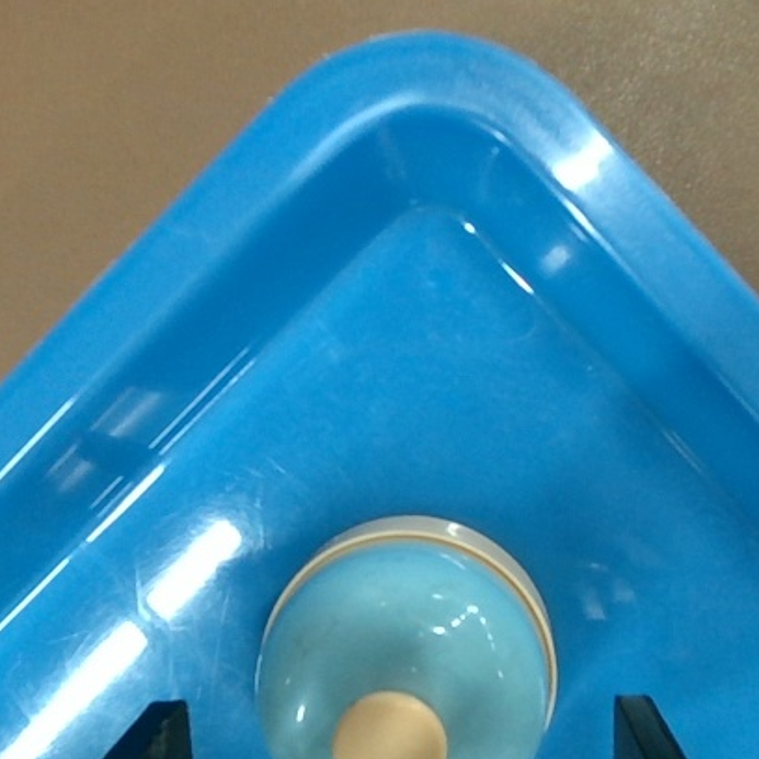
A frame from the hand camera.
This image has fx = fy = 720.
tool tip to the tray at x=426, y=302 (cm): 9.2
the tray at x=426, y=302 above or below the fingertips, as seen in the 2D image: above
